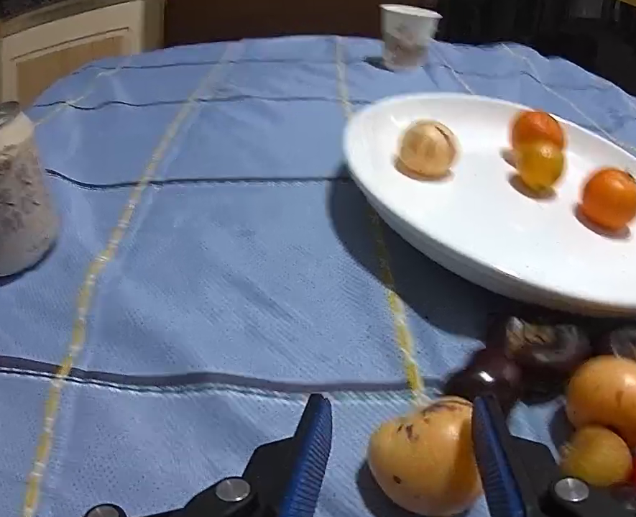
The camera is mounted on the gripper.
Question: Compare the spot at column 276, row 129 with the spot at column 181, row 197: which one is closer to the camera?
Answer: The spot at column 181, row 197 is closest.

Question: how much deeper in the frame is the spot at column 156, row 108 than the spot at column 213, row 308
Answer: by 0.205 meters

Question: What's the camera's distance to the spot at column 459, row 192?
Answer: Close to 0.279 meters.

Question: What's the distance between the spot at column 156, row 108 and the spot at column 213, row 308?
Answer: Around 0.293 meters, point to point.

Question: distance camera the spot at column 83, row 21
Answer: About 1.085 meters.

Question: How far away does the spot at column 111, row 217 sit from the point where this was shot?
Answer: Depth: 0.265 meters.

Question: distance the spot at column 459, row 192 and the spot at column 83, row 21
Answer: Close to 1.355 meters.

